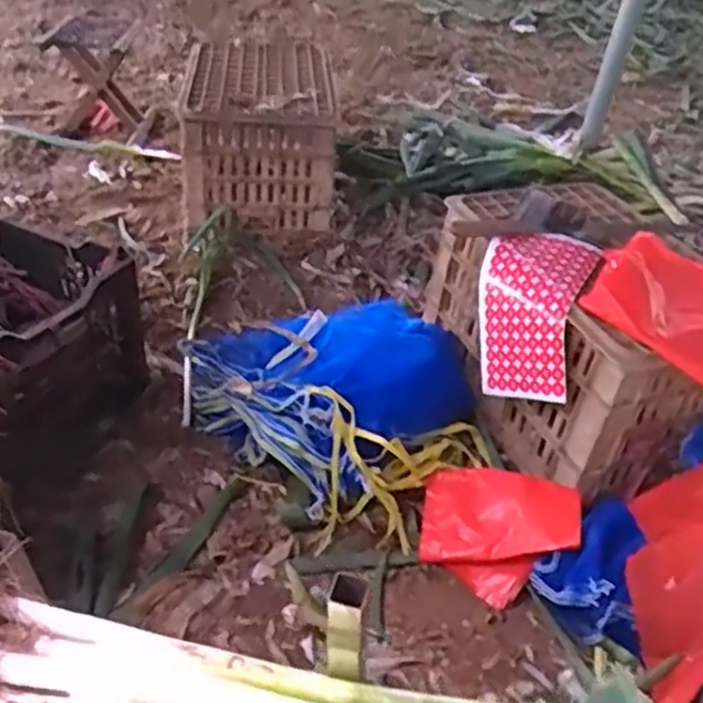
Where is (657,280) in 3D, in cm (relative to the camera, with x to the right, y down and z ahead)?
(43.8, -10.2, 106.2)

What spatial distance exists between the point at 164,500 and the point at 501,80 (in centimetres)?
213.3

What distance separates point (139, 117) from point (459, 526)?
5.205ft

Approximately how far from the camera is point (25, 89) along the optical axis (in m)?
2.20

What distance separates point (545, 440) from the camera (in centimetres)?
112.9

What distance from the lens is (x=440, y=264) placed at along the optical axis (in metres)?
1.31

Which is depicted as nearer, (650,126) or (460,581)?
(460,581)

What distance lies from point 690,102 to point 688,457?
196.3 centimetres

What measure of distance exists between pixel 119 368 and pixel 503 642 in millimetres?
690

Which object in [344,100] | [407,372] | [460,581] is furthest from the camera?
[344,100]

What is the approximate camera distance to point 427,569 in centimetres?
103.8

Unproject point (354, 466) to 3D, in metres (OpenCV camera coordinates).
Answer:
(0.005, 0.166, 1.071)

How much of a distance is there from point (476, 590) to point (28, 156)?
1446mm

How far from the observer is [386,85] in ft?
8.03

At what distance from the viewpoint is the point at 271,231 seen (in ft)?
5.29

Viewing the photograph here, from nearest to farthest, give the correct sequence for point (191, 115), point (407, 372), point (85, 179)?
point (407, 372) → point (191, 115) → point (85, 179)

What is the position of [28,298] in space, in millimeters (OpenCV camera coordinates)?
(-551, -91, 1265)

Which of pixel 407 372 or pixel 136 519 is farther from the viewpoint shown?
pixel 407 372

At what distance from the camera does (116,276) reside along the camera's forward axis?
1.09m

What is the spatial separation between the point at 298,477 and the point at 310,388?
133mm

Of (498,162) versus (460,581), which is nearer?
(460,581)

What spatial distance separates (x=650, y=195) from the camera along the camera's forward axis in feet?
6.14

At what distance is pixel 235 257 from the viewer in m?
1.60
